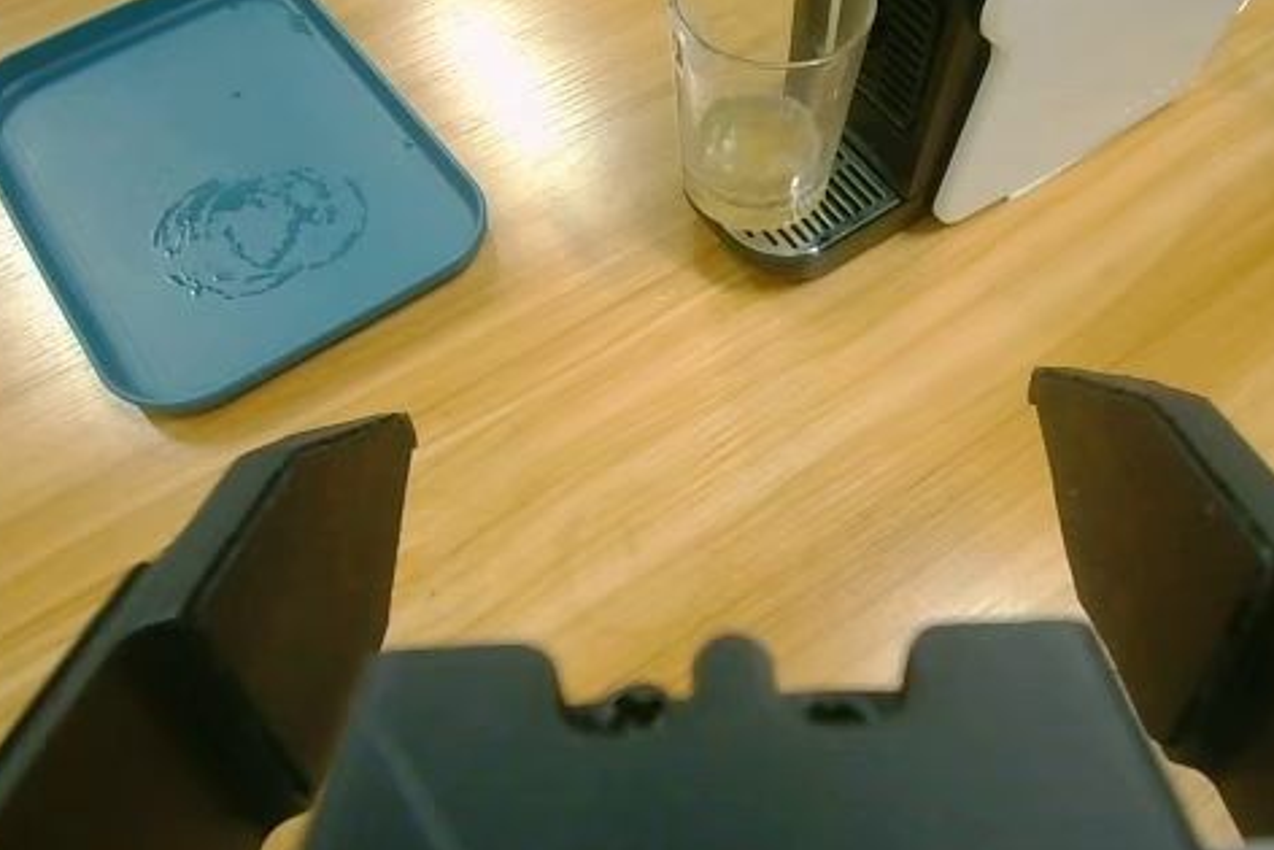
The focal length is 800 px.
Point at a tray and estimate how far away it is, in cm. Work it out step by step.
Location: (211, 182)
Edge pixels: (40, 270), (387, 83)
Size in pixels = sqrt((387 - 40)^2 + (270 - 83)^2) = 394 px
Real size ≈ 17.3 cm
Depth = focal length * real size / size in pixels = 800 * 17.3 / 394 = 35.1 cm
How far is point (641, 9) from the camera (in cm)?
43.1
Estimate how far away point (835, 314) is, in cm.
35.7
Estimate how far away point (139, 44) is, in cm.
40.1
